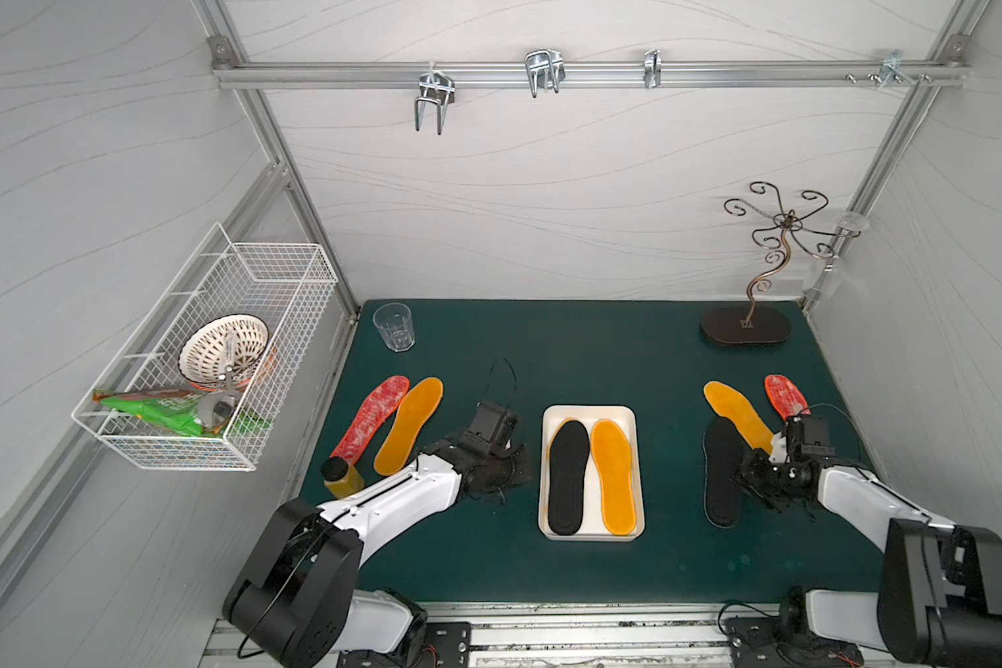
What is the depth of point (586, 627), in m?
0.781
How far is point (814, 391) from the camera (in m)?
1.078
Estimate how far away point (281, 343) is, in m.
0.671
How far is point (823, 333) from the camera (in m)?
1.255
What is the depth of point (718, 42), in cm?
81.1
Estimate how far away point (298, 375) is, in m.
0.715
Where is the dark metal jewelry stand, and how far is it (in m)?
(736, 325), 1.193 m
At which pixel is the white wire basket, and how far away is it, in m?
(200, 375), 0.655 m
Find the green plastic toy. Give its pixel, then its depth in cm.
(177, 410), 56.3 cm
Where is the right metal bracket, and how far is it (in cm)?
(891, 66), 78.4 cm
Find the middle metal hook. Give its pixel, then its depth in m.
(545, 69), 0.782 m
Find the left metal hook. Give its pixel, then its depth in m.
(437, 87), 0.804 m
